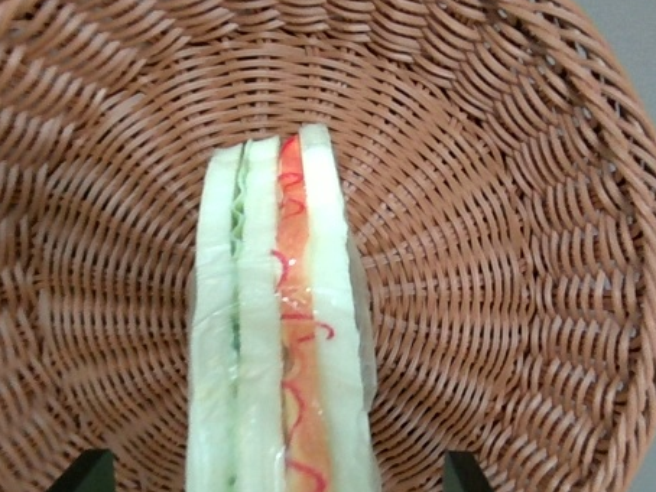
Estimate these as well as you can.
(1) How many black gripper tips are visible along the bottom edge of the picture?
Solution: Two black gripper tips are visible.
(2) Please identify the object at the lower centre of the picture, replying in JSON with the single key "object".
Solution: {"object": "sandwich"}
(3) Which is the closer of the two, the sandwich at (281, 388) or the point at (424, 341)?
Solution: sandwich at (281, 388)
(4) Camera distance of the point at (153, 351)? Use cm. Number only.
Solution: 24.4
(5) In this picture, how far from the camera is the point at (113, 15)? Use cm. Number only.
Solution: 20.5
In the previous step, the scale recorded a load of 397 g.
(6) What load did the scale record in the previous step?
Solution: 397 g
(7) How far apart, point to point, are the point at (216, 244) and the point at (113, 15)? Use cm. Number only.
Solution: 9.8
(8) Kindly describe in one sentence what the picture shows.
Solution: The picture shows a wrapped sandwich with white bread and green and orange-red filling layers lying in a brown wicker basket, viewed from above.
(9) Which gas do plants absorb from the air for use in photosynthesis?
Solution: Plants absorb carbon dioxide for use in photosynthesis.
